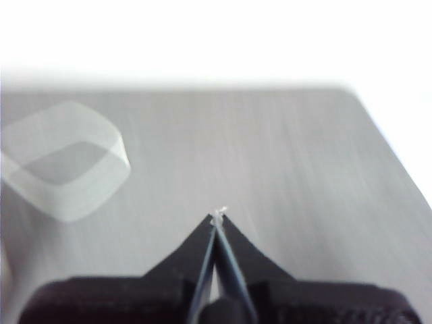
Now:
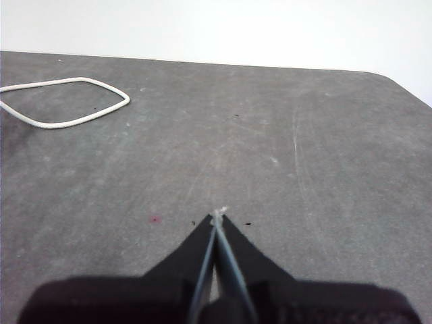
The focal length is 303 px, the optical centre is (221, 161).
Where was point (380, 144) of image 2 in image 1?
[335, 193]
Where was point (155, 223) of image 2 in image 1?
hidden
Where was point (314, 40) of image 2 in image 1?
[291, 60]
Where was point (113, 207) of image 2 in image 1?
hidden
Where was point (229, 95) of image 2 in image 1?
[215, 135]
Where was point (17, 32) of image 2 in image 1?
[5, 64]
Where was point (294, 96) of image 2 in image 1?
[271, 132]
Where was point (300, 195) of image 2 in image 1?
hidden
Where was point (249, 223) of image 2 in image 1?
hidden
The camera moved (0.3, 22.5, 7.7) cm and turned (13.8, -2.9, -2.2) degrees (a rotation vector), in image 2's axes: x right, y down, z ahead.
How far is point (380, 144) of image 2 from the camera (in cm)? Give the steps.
Match in image 1: (335, 193)
Lens distortion: small
Corrected for the turn = (335, 193) rotated by (-13.8, 2.9, 2.2) degrees = (357, 277)
Parallax in y = 277 − 144 = 133 px
Pixels from centre = 277 − 161 = 116 px
Depth = (focal length × move down − pixels from centre × move ahead) ÷ parallax = (303 × 22.5 − 116 × 7.7) ÷ 133 = (6817.5 − 893.2) ÷ 133 = 5924.3 ÷ 133 = 44.5 cm
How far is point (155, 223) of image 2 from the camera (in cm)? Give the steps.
Match in image 1: hidden, so can't triangulate
Depth ≈ 28.5 cm
